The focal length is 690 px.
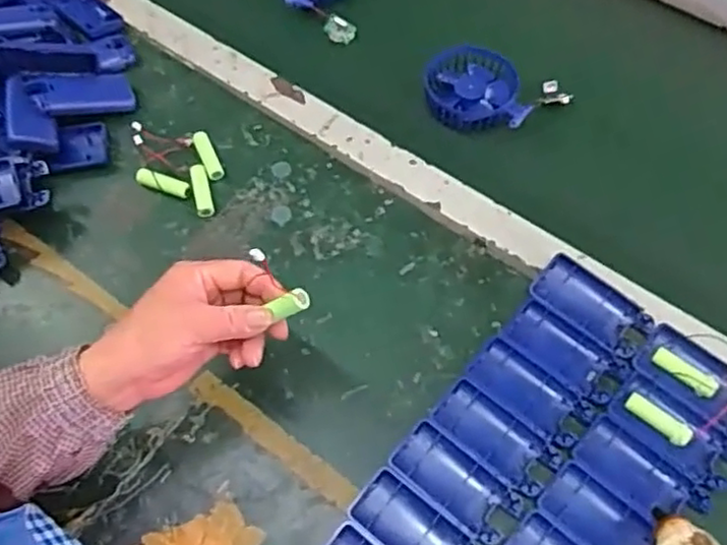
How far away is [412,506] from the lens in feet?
1.610

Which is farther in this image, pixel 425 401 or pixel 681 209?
pixel 681 209

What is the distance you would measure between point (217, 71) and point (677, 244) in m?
0.482

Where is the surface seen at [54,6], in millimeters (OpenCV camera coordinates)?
(-324, -279, 721)

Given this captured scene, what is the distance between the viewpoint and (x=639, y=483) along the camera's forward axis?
49.6 cm

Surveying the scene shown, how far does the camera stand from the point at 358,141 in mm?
652

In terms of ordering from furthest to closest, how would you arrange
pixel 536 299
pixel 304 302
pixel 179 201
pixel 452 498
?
pixel 179 201
pixel 536 299
pixel 452 498
pixel 304 302

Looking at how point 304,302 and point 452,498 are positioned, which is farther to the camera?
point 452,498

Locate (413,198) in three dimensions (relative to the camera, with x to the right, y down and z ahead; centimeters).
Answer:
(4.5, -6.7, 62.3)

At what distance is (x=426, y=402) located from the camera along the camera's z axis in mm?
535

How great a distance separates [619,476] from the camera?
1.637ft

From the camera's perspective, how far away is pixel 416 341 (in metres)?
0.559

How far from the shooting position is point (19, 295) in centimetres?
58.9

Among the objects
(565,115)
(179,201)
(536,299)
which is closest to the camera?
(536,299)

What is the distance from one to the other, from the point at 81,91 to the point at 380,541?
0.491 m

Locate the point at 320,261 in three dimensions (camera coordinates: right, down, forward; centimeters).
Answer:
(-3.7, -0.9, 60.0)

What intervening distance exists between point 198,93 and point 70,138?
13.0 centimetres

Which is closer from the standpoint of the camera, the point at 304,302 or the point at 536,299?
the point at 304,302

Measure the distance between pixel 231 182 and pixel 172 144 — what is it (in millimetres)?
70

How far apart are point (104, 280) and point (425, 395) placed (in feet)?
0.951

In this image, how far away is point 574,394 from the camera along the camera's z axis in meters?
0.527

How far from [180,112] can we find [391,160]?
21.4cm

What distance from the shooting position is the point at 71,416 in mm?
428
